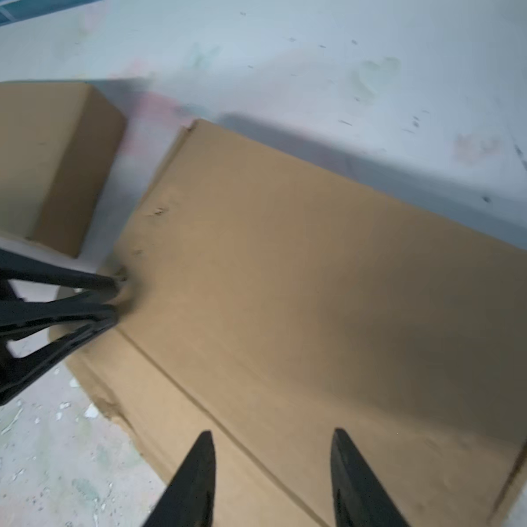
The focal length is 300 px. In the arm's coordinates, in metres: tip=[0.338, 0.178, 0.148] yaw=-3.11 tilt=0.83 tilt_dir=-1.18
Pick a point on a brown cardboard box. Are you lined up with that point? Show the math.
Brown cardboard box: at (25, 139)
Where the gripper would land, going straight down: (314, 415)
Offset right in the picture ≈ -0.299 m
Offset up in the picture ≈ 0.248 m
Picture right, in the arm's axes = (cos(yaw), sin(yaw)) = (cos(-3.11), sin(-3.11)) = (-1.000, -0.032)
Picture up, in the arm's axes = (-sin(yaw), cos(yaw)) = (0.032, -1.000)
Move = offset right × picture right + offset up × picture up = -0.299 × (-1.000, -0.032) + 0.248 × (0.032, -1.000) = (0.307, -0.238) m
Goal = tip + move = (0.338, 0.178) + (0.307, -0.238) = (0.645, -0.060) m
Distance to move = √(0.307² + (-0.238)²) = 0.388 m
Lined up (within 0.02 m)? 0.388 ≥ 0.02, so no
